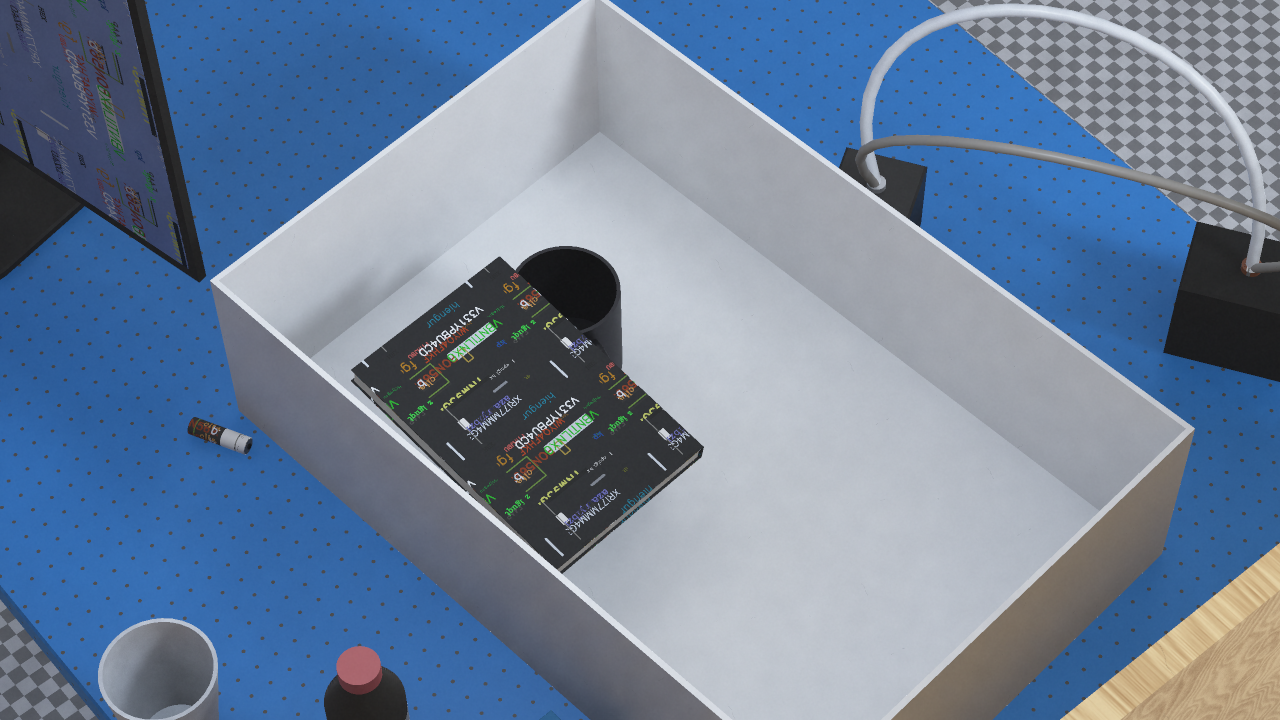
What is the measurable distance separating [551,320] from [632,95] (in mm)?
261

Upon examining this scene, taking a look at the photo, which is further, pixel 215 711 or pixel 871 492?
pixel 871 492

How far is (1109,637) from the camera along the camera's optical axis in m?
2.118

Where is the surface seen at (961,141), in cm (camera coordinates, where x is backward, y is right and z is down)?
(-206.4, 23.2, -15.8)

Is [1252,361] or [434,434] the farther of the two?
[1252,361]

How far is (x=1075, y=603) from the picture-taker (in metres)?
2.060

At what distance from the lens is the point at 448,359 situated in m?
2.118

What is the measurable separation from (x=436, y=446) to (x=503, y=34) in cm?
51.7

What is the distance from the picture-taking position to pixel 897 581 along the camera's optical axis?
2.144 m

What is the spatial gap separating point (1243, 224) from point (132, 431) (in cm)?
174.3

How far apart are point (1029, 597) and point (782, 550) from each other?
256mm

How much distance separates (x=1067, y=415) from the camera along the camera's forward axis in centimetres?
212.7

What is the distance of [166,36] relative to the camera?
2470 mm

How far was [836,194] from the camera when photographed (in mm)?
2177

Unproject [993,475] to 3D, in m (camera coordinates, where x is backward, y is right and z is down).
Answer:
(-2.198, 0.271, 0.089)

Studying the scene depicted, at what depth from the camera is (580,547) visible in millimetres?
2051
